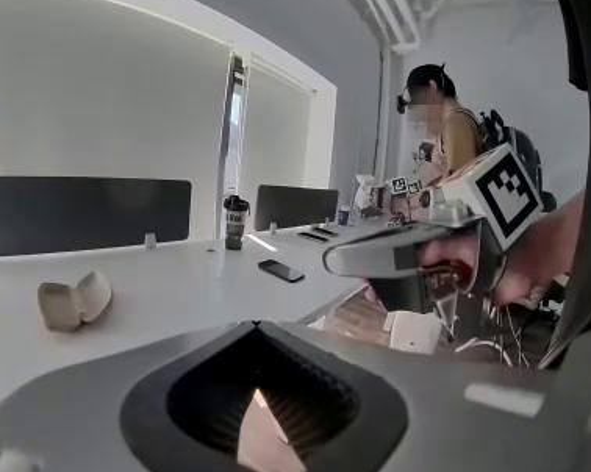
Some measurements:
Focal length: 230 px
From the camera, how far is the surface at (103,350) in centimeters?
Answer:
about 29.0 cm
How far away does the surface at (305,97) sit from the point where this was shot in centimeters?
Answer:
about 168.1 cm
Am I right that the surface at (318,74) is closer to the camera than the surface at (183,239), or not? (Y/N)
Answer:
N
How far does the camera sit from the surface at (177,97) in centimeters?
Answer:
about 87.3 cm
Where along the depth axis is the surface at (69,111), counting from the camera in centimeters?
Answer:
about 53.6 cm
